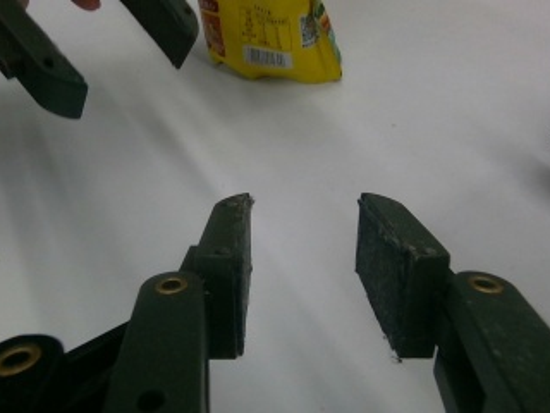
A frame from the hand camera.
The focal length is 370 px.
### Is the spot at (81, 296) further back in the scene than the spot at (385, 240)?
Yes.

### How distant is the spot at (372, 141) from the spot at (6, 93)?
roughly 280 mm

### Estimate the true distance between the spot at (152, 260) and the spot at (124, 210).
That's roughly 39 mm.

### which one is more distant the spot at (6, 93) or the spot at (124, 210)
Probably the spot at (6, 93).

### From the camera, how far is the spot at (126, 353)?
The depth is 54 mm.

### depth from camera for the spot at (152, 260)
Depth: 188 mm.

